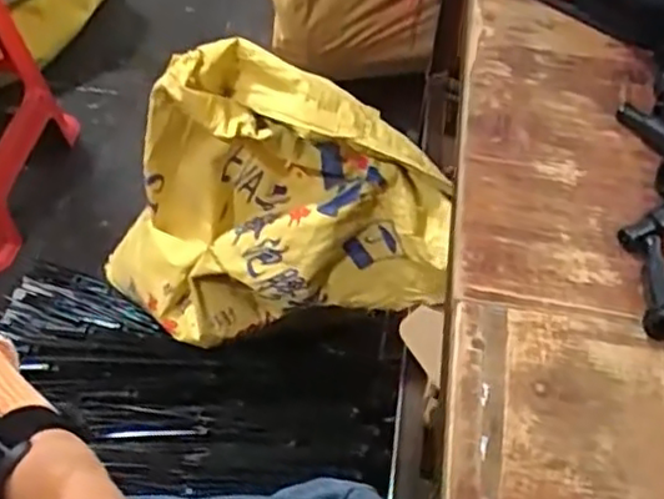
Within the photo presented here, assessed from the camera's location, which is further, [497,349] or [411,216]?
[411,216]

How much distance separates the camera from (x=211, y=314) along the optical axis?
3.624ft

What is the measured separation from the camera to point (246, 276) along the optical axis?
1.006 metres

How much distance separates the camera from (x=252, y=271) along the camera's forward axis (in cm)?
100.3

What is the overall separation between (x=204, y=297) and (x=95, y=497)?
0.773 meters

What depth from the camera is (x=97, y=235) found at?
1.404m

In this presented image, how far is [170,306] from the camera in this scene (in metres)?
1.126

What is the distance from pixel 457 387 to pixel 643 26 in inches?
13.43

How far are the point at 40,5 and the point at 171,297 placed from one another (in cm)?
85.7

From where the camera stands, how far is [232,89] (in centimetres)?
95.0

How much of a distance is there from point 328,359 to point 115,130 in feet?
2.512

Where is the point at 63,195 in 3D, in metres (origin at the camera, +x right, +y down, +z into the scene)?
(-0.504, -0.102, 1.449)

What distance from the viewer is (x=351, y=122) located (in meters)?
0.879

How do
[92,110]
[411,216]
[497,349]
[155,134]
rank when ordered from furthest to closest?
[92,110]
[155,134]
[411,216]
[497,349]

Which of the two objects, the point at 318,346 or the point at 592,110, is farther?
the point at 318,346

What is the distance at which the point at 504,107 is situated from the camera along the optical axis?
0.545 meters

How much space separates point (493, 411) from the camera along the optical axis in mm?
405

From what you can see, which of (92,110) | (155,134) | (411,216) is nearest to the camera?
(411,216)

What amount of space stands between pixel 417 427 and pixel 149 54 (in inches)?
42.65

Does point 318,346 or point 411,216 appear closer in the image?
point 411,216

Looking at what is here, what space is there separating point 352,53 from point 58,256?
0.644 meters

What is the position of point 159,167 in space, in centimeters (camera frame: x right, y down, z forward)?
(-23.7, -11.2, 106.1)

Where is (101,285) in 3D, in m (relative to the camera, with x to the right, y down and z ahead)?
(-0.400, 0.062, 1.343)
